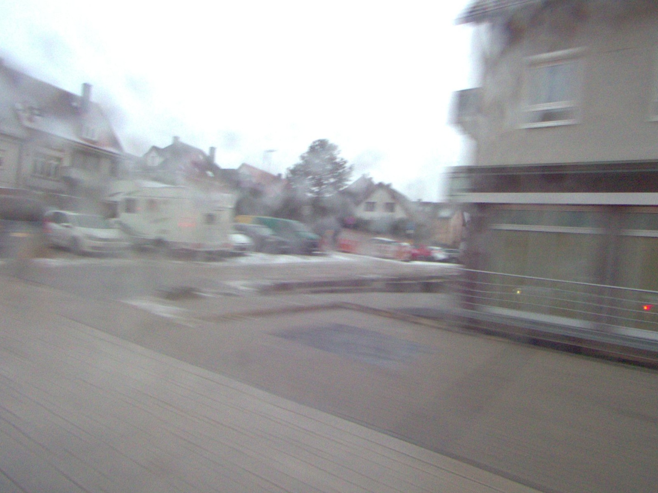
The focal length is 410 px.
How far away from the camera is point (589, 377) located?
19.7ft

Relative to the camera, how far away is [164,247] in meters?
16.6

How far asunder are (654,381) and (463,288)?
416 centimetres

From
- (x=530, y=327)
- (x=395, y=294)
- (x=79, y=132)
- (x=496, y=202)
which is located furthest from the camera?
(x=79, y=132)

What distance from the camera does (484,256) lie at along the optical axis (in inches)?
381

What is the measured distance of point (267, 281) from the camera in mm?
11682

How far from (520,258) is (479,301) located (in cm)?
133

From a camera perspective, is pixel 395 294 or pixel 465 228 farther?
pixel 395 294

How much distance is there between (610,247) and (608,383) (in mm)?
3627

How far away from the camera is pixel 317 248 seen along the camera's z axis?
24158 mm

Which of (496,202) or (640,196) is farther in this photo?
(496,202)

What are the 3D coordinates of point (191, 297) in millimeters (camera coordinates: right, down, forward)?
(-2884, 1020, 8358)

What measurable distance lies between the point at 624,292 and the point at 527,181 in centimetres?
290

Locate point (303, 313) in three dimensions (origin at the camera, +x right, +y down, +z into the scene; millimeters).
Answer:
(-552, 1365, 8514)

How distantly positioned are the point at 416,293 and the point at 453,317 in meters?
7.28

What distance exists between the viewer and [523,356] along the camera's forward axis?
6.99 m

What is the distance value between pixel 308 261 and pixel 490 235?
11.6m

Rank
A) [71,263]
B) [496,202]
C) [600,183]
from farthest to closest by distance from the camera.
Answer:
[71,263] > [496,202] > [600,183]

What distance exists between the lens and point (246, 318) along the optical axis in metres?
7.35

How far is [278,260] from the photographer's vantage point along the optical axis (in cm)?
1911

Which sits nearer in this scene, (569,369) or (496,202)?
(569,369)

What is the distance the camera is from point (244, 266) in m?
15.8

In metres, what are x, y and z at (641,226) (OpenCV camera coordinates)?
(6.16, -0.38, 8.20)
